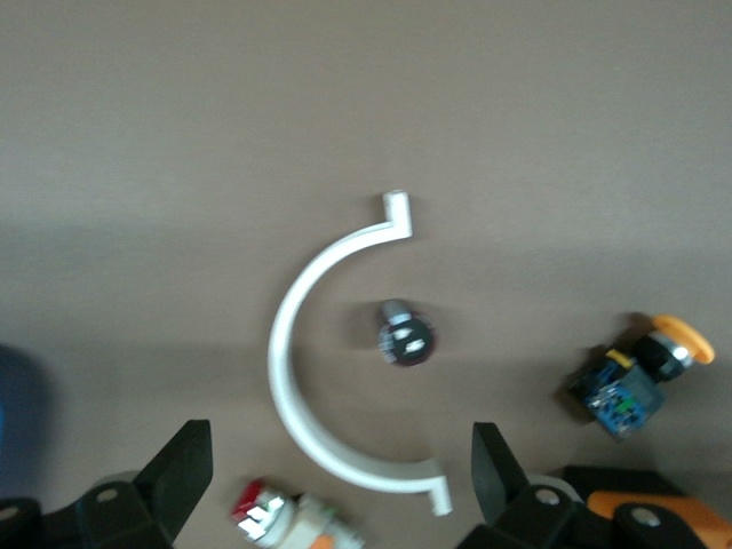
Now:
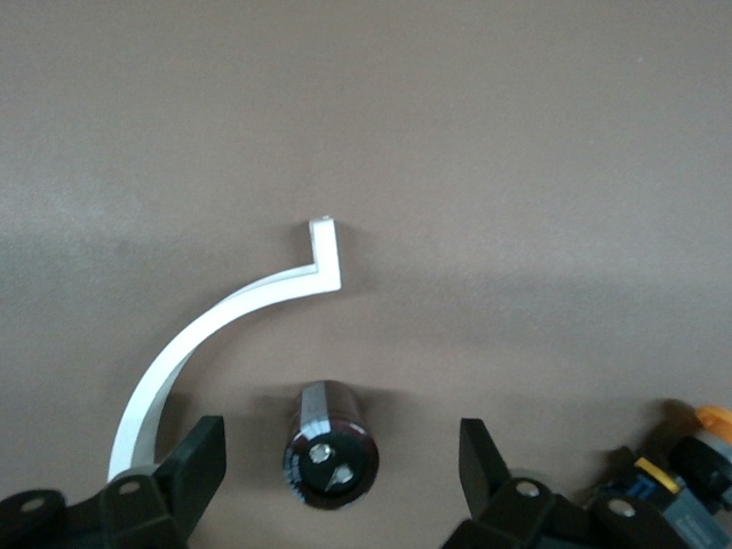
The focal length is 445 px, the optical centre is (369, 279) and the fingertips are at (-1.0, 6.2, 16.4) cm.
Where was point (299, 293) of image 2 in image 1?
[381, 240]
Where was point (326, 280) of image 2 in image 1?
[399, 231]
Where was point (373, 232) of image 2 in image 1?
[428, 199]
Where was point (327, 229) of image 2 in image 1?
[400, 199]
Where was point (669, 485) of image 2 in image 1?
[625, 364]
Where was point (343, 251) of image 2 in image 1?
[407, 212]
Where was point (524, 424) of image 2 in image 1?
[531, 330]
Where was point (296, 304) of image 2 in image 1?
[377, 248]
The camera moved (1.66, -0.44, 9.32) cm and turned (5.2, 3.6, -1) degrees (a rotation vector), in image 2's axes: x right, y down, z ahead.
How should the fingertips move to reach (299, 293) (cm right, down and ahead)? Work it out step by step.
Match in image 1: (381, 240)
Lens distortion: small
Without the rotation = (381, 240) rotated by (-5.2, -3.6, 1) degrees = (353, 280)
Shift in x = 353 − 299 = 54 px
Pixels from centre = 353 − 369 = -16 px
Depth = (focal length × move right − pixels from centre × move ahead) ÷ shift = (445 × 1.66 − (-16) × 9.32) ÷ 54 = (738.7 − (-149.12)) ÷ 54 = 887.82 ÷ 54 = 16.4 cm
Right of the camera = (x − centre x) × depth ÷ focal length = (299 − 369) × 16.4 ÷ 445 = -2.6 cm
Down from the camera = (y − centre y) × depth ÷ focal length = (293 − 279) × 16.4 ÷ 445 = 0.5 cm
Offset = (right, down, depth) − fingertips = (-2.6, 0.5, 16.4) − (-1.0, 6.2, 16.4) = (-1.6, -5.7, 0.0) cm
Between the fingers? no
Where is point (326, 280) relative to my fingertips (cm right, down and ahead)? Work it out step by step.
Match in image 1: (399, 231)
Lens distortion: small
Without the rotation = (399, 231) rotated by (-5.2, -3.6, 1) degrees = (371, 272)
Shift in x = 371 − 326 = 45 px
Pixels from centre = 371 − 369 = 2 px
Depth = (focal length × move right − pixels from centre × move ahead) ÷ shift = (445 × 1.66 − 2 × 9.32) ÷ 45 = (738.7 − 18.64) ÷ 45 = 720.06 ÷ 45 = 16.0 cm
Right of the camera = (x − centre x) × depth ÷ focal length = (326 − 369) × 16.0 ÷ 445 = -1.5 cm
Down from the camera = (y − centre y) × depth ÷ focal length = (280 − 279) × 16.0 ÷ 445 = 0.0 cm
Offset = (right, down, depth) − fingertips = (-1.5, 0.0, 16.0) − (-1.0, 6.2, 16.4) = (-0.5, -6.2, -0.4) cm
Between the fingers? no
